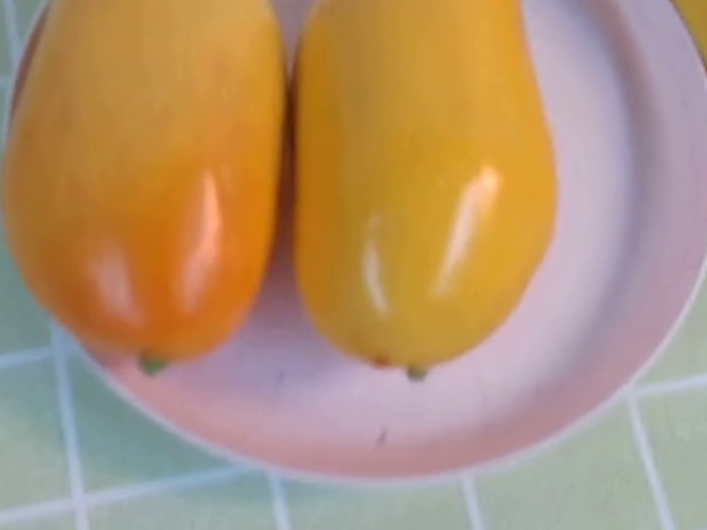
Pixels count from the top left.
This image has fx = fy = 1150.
the surface at <143, 77> depth estimate = 25.8 cm
depth reading for the surface at <557, 128> = 32.4 cm
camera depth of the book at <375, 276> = No book in this image
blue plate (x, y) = Not in view
the surface at <33, 176> distance from the pale pink plate at <626, 151> = 16.2 cm
